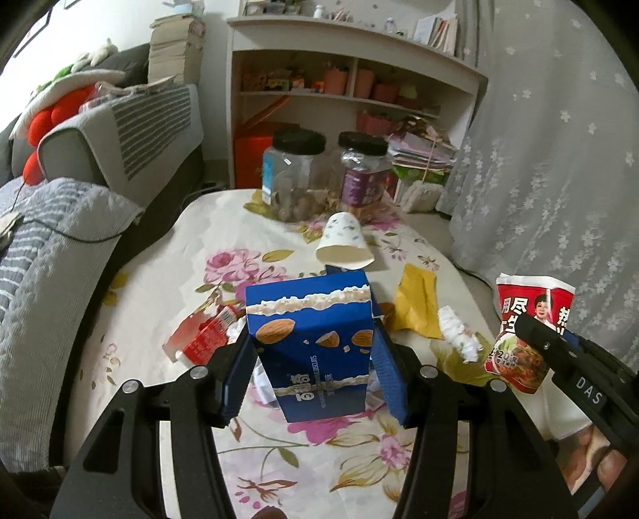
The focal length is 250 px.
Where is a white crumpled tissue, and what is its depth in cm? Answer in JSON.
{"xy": [459, 339], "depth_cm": 27.5}
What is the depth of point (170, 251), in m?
0.380
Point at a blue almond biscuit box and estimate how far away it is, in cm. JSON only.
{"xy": [312, 339], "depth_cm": 10.4}
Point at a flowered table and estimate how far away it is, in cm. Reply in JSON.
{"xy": [160, 304], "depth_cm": 29.7}
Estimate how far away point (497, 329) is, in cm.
59.4
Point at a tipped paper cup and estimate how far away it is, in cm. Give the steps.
Position in the image: (344, 244)
Endpoints: (315, 255), (362, 235)
Span in pixels = sqrt((362 - 315)^2 + (255 - 235)^2) = 51 px
Real span ≈ 7.7 cm
Distance from the camera = focal length * real span / span in pixels = 250 * 7.7 / 51 = 37.7 cm
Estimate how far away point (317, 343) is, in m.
0.105
